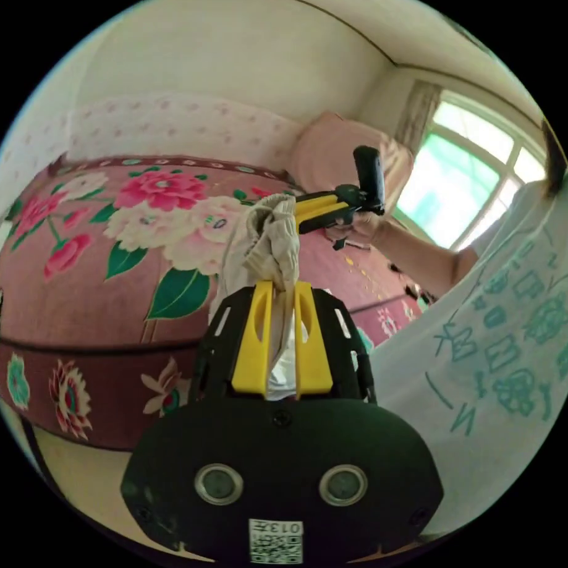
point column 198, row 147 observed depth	125.2 centimeters
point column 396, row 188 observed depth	120.2 centimeters
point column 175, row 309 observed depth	38.3 centimeters
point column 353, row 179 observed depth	119.3 centimeters
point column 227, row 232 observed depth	68.5 centimeters
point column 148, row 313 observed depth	34.4 centimeters
